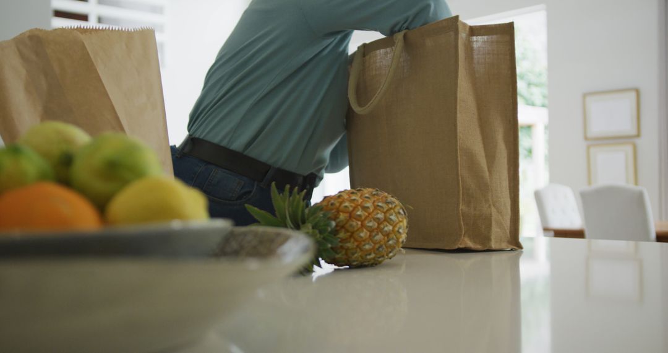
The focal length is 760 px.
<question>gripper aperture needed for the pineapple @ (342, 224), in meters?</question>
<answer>0.111 meters</answer>
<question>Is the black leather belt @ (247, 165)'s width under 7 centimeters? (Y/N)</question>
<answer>Y</answer>
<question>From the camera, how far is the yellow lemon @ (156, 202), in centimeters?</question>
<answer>65.5 centimeters</answer>
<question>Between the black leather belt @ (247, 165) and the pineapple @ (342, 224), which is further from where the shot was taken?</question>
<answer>the black leather belt</answer>
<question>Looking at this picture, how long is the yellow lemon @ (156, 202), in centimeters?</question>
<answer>8.6 centimeters</answer>
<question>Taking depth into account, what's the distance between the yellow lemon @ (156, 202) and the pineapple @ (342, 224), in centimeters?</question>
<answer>50.1 centimeters</answer>
